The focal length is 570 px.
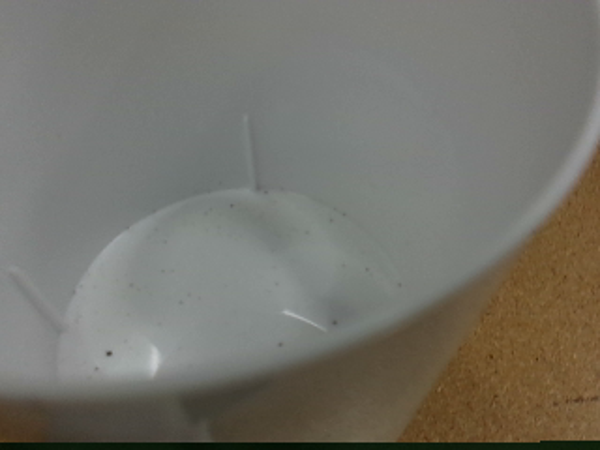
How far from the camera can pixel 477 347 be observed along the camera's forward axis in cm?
35.2

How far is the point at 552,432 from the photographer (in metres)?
0.318

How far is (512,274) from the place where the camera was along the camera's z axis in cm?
38.8

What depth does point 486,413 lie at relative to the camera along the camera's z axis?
1.066ft

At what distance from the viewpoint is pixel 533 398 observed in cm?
33.1

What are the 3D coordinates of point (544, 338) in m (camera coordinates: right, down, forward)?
(0.145, 0.070, 0.356)

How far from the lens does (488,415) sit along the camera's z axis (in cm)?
32.4

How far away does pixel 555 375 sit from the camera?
13.40 inches

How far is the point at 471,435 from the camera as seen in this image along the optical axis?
1.037 ft

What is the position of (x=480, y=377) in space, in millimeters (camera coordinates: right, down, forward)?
(101, 90, 339)

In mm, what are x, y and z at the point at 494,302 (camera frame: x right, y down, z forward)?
(119, 51, 372)

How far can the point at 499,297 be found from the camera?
0.376 m
